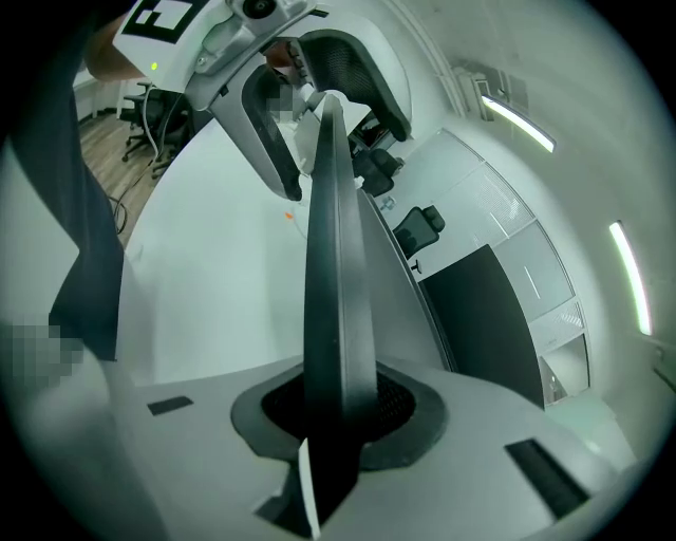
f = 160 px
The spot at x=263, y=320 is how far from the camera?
34.5 centimeters
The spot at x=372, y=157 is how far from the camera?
146.3 centimeters
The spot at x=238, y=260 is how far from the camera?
36.7 centimeters
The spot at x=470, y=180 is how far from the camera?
204.2 centimeters
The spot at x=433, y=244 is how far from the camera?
256.2 centimeters
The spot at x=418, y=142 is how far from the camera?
265.9 centimeters
